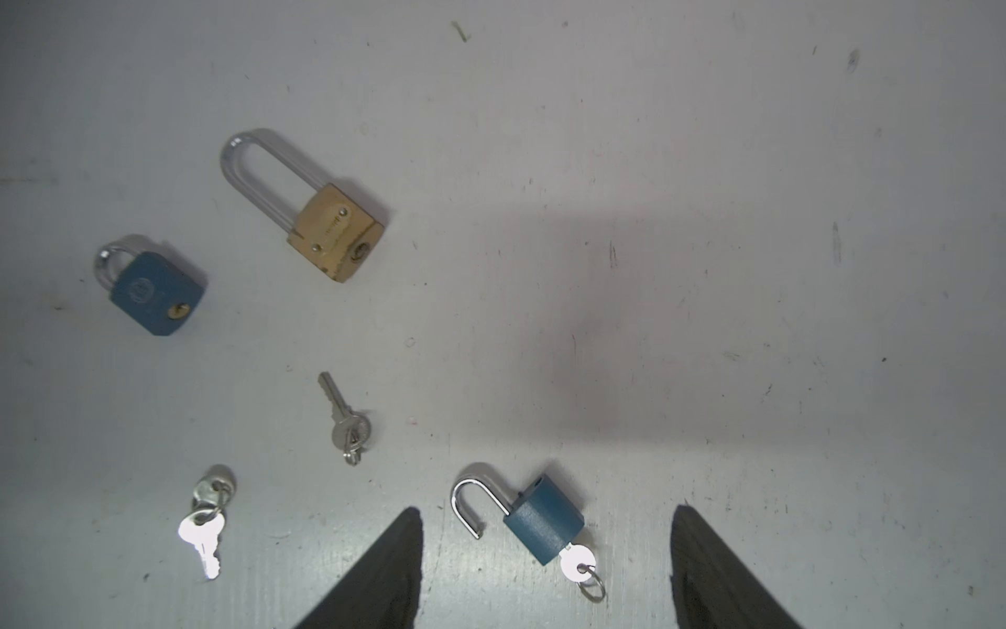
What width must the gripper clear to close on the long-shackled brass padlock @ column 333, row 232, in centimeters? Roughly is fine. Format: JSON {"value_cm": 3}
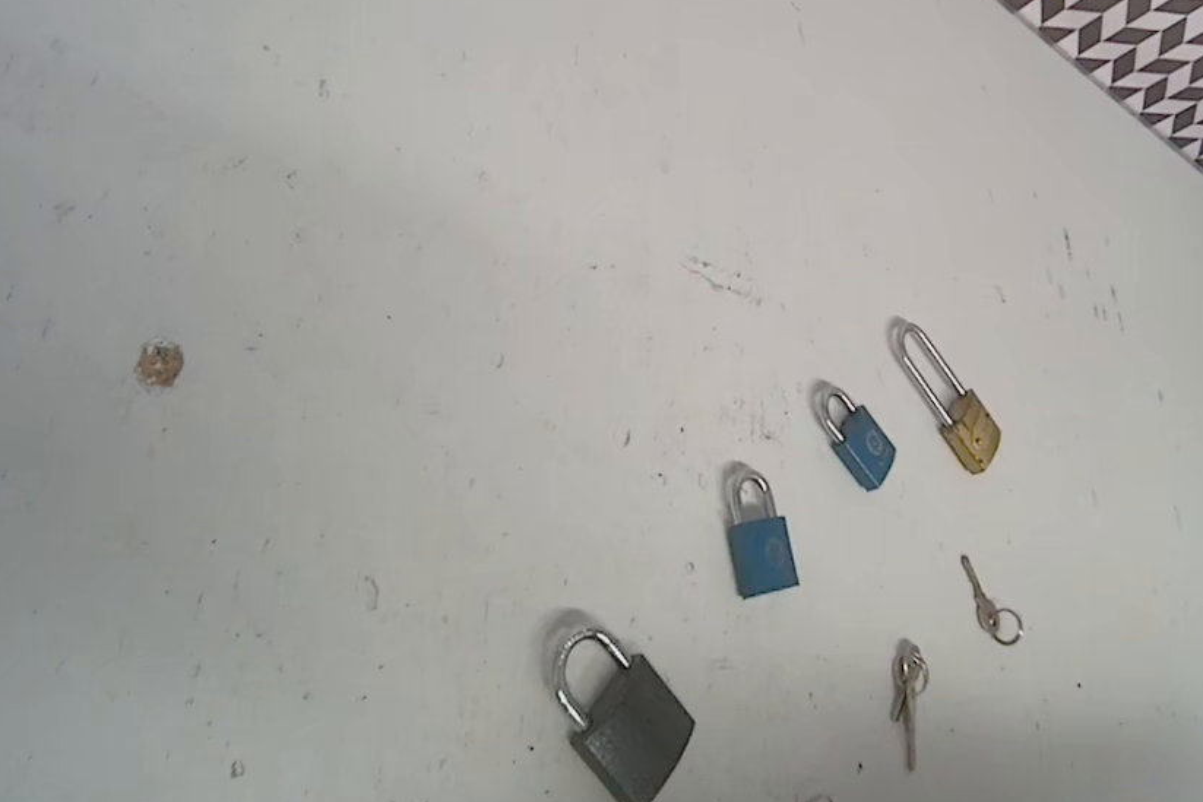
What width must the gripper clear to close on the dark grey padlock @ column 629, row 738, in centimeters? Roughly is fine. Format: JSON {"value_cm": 3}
